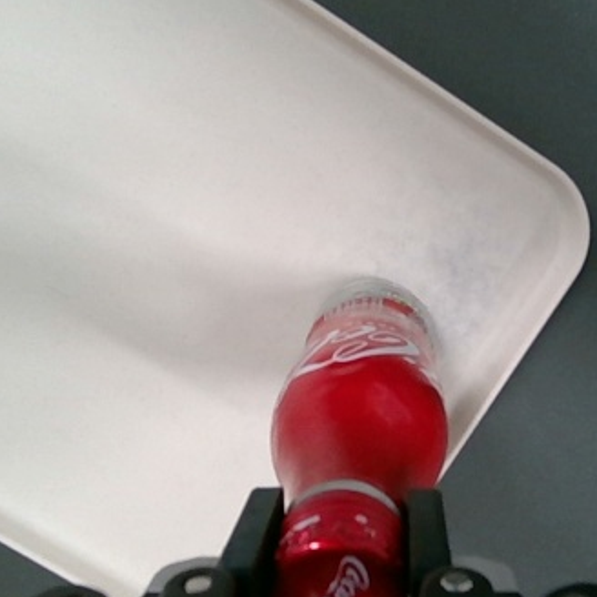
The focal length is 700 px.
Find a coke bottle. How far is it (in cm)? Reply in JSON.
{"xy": [357, 417], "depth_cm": 16.2}
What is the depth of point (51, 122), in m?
0.296
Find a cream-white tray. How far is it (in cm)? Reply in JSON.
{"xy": [46, 161], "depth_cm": 29.7}
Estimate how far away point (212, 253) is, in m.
0.306
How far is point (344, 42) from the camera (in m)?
0.301
